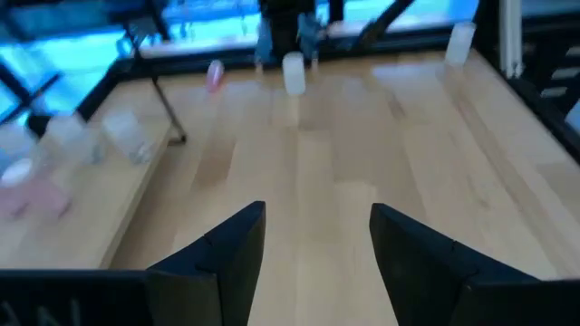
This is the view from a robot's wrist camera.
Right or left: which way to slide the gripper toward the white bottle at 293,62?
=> left
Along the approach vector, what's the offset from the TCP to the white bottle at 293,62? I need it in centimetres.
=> approx. 39.0 cm
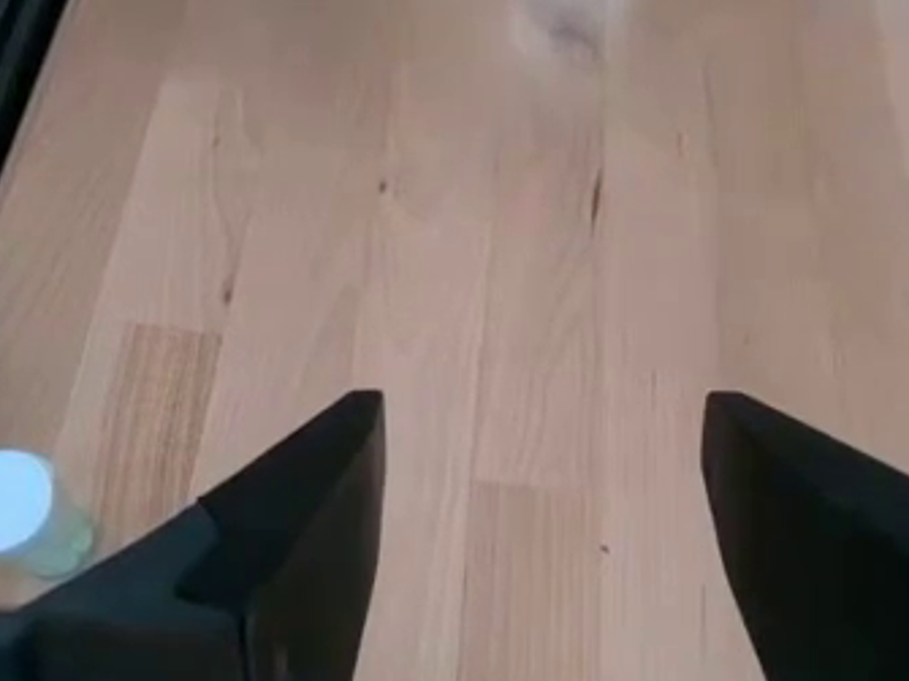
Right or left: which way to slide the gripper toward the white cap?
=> left
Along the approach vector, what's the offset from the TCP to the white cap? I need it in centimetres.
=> approx. 10.0 cm
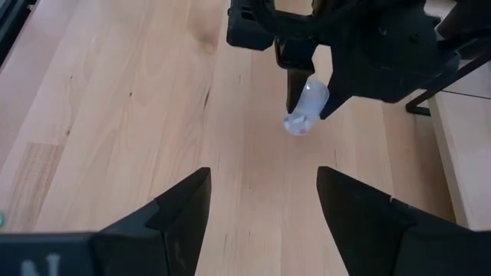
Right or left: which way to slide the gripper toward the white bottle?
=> right
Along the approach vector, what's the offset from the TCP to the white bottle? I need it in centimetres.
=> approx. 15.5 cm
